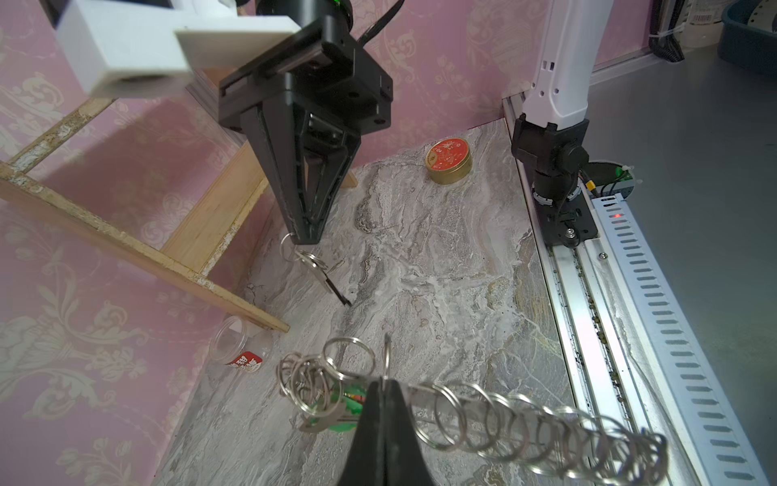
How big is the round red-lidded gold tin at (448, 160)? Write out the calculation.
Actual size: about 9.5 cm
Edge pixels: (426, 167), (470, 155)
Size in pixels = sqrt((470 - 426)^2 + (167 - 155)^2) = 46 px
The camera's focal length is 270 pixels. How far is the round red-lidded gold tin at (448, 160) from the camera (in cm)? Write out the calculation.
Distance from the camera = focal length * actual size / size in pixels = 270 * 9.5 / 46 = 55.8 cm
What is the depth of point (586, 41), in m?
0.287
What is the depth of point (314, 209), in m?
0.179
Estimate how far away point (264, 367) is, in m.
0.547
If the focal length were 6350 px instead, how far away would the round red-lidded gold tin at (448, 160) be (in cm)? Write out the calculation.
Distance from the camera = focal length * actual size / size in pixels = 6350 * 9.5 / 46 = 1311.4 cm
